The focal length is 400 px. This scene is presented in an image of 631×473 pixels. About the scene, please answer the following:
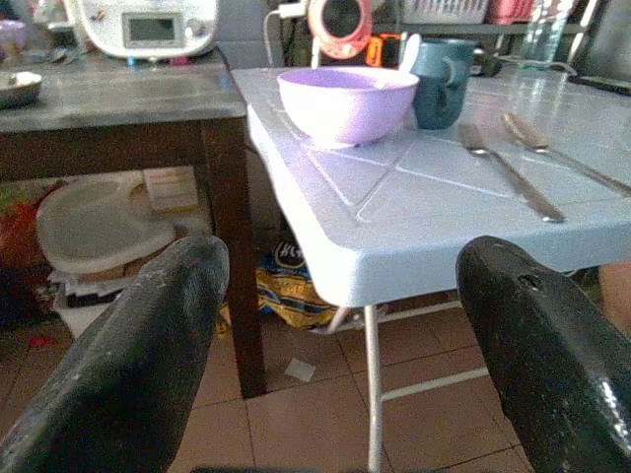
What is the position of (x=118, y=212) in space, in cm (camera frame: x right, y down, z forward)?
(-55.2, -6.2, 110.0)

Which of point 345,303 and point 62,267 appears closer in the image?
point 345,303

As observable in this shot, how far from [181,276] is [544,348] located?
64mm

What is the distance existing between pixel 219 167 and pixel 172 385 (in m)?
0.588

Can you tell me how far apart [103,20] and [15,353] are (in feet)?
2.850

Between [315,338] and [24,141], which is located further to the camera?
[315,338]

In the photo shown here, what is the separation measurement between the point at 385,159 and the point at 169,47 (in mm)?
670

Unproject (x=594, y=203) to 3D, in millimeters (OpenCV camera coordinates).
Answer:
(212, -24, 307)

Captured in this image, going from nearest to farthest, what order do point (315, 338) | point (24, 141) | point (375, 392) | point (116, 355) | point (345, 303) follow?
point (116, 355), point (345, 303), point (24, 141), point (375, 392), point (315, 338)

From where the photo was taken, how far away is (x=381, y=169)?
0.353 metres

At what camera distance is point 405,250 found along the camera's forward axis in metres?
0.244

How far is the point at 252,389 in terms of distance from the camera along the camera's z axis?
95.0 cm

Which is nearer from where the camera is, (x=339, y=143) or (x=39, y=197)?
(x=339, y=143)

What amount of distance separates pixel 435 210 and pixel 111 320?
0.255 meters

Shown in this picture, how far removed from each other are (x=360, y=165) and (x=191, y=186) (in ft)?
2.788

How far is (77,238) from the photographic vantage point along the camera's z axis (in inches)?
39.61

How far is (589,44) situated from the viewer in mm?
1064

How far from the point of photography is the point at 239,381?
993 mm

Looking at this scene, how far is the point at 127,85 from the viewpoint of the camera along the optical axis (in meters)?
0.669

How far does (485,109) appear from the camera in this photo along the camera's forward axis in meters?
0.555

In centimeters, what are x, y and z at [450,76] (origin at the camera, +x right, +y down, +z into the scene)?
(13.3, -16.1, 40.7)

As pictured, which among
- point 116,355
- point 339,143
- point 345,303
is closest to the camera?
point 116,355

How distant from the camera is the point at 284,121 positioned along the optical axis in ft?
1.617
